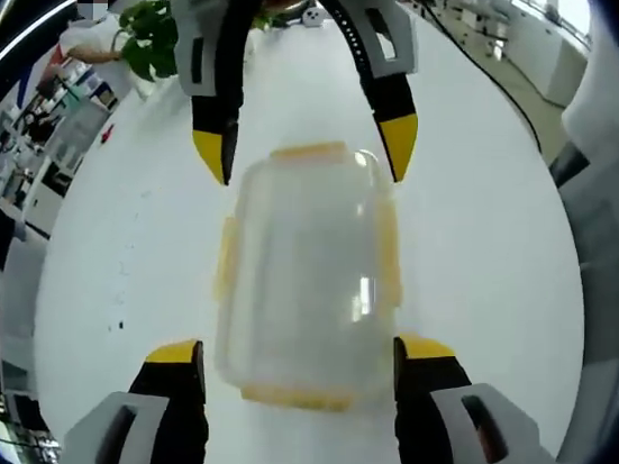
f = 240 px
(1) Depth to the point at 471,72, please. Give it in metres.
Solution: 0.280
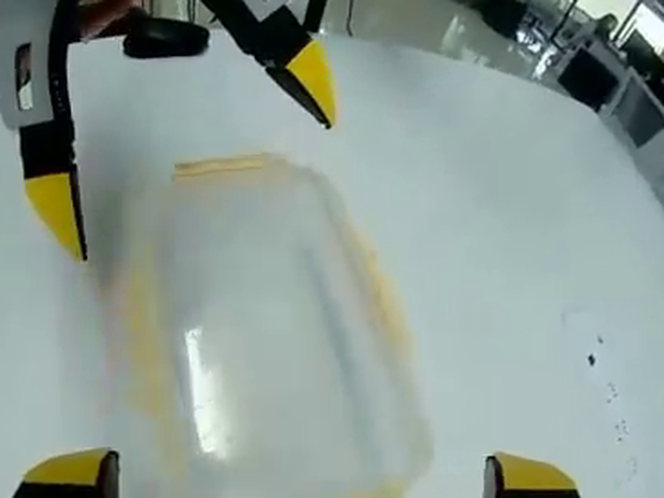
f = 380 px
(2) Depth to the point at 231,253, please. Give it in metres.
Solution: 0.247
